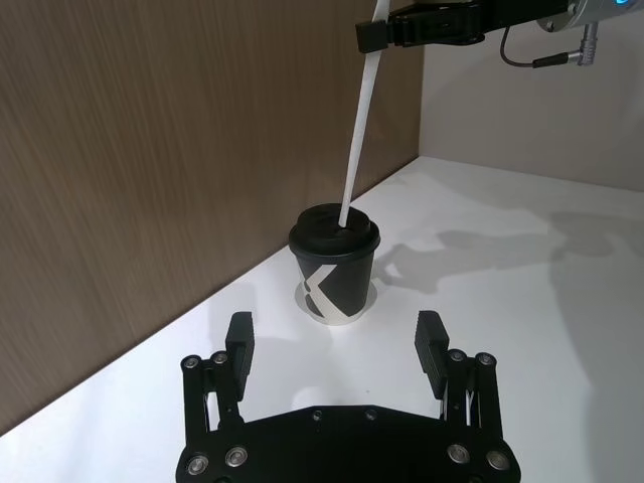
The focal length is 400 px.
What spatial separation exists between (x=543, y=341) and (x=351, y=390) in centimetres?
19.8

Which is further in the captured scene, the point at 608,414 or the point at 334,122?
the point at 334,122

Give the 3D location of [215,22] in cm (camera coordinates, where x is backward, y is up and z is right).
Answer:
(-38.6, 21.7, -10.3)

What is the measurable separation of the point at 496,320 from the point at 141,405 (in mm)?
355

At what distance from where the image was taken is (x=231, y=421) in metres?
0.140

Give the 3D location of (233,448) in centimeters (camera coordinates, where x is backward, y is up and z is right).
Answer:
(-12.2, -6.4, -2.7)

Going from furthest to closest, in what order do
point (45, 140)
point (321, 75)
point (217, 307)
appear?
1. point (321, 75)
2. point (217, 307)
3. point (45, 140)

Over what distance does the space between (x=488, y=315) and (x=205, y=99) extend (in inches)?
14.62

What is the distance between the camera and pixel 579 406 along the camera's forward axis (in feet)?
1.055

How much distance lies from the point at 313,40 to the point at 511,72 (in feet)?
1.325

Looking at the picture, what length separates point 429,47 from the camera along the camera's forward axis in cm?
76.2

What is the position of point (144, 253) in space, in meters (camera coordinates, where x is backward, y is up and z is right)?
(-0.393, -0.010, -0.175)

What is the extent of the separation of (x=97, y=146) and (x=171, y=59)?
0.105 meters

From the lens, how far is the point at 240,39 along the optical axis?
0.414m

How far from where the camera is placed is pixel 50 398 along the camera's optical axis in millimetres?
356

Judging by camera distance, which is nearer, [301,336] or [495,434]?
[495,434]

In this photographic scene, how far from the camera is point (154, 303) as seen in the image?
41.9 centimetres

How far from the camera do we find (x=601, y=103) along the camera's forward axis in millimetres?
646

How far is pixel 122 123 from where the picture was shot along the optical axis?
34.0cm

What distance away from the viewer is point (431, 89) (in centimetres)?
79.7

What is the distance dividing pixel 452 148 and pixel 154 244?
0.648 meters

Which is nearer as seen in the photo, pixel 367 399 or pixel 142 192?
pixel 367 399

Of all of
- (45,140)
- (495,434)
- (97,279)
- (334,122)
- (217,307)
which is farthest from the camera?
(334,122)
